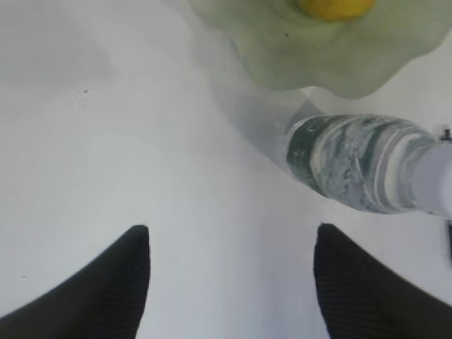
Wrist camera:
In the direction the gripper is pointing, how far off is the pale green plate at column 289, row 51 in cm?
Answer:
20.9 cm
In the direction the gripper is pointing, how far off is the bottle at column 377, row 164 in cm?
Answer:
6.2 cm
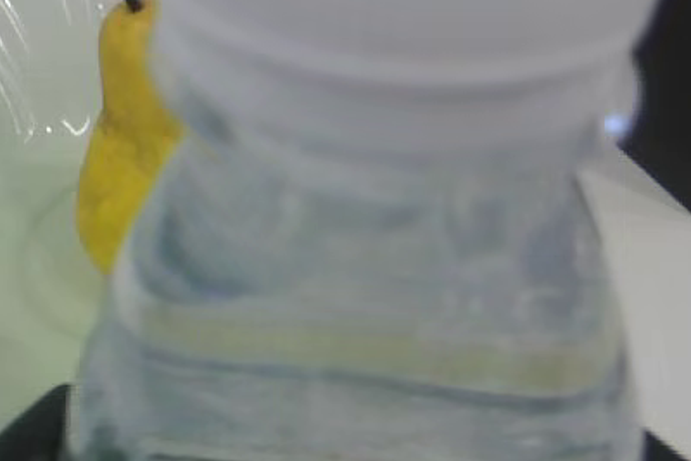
In the direction the gripper is pointing, how far off is the yellow pear at column 133, row 138 in cm?
Answer:
11.3 cm
